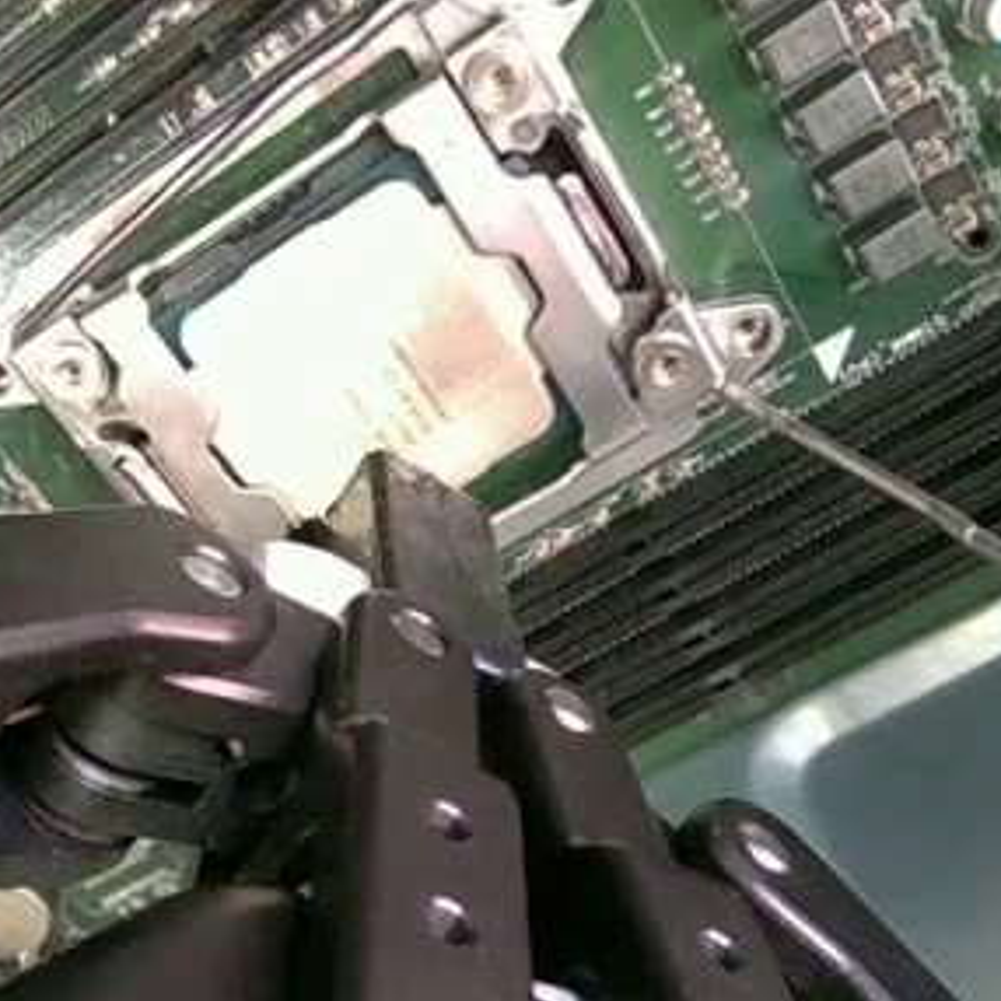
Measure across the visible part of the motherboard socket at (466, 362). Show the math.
True size ≈ 7.3 cm
Endpoints: (270, 117), (581, 505)
Apparent size = √((581 − 270)² + (505 − 117)²) = 497 px
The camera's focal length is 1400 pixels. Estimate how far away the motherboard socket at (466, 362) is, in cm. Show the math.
Depth = focal length × true size / apparent size = 1400 × 7.3 / 497 = 20.6 cm
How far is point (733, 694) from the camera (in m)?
0.228
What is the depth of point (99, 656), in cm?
10.0
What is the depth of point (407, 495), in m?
0.150
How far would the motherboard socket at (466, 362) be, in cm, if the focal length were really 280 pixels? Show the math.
Depth = focal length × true size / apparent size = 280 × 7.3 / 497 = 4.1 cm
